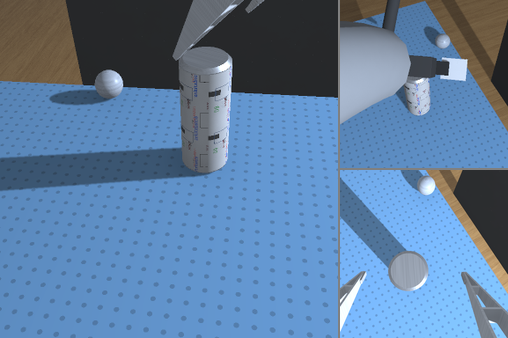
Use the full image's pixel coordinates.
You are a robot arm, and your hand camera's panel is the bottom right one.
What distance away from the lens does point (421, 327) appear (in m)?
0.322

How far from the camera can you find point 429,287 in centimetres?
33.6

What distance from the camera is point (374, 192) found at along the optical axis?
0.366m

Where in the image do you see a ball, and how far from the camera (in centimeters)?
(426, 185), 33.4 centimeters

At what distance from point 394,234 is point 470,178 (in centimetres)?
67.5

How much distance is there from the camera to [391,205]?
36.2 centimetres

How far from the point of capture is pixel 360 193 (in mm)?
364

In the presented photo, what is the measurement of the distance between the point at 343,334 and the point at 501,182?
0.753 metres

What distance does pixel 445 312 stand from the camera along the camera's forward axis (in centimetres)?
32.9

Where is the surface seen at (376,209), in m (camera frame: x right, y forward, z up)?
(-0.106, 0.359, 0.099)

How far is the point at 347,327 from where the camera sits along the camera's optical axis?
0.316 metres

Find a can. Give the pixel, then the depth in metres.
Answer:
(408,270), 0.206 metres

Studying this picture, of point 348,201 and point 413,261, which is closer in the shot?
point 413,261

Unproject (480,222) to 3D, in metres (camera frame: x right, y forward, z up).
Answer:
(0.343, 0.965, 0.190)

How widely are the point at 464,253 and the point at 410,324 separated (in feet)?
0.612

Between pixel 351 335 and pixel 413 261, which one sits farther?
pixel 351 335

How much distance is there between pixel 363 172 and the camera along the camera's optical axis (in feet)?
1.224

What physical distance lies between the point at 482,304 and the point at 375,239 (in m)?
0.265
